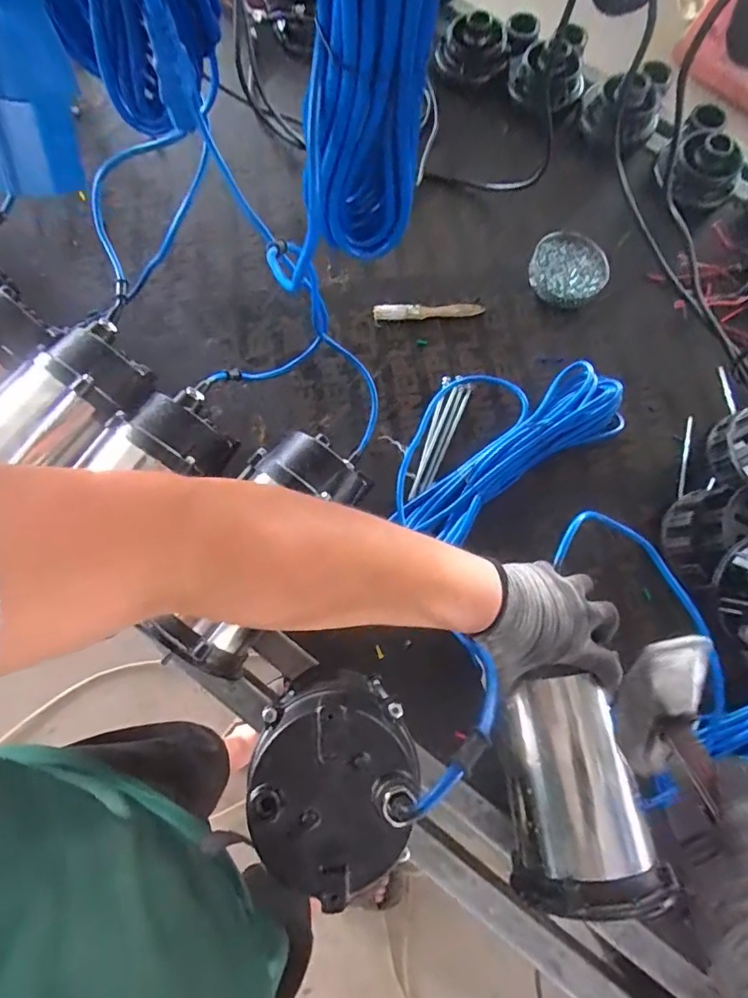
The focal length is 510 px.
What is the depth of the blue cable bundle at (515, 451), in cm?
64.1
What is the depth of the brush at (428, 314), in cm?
71.2
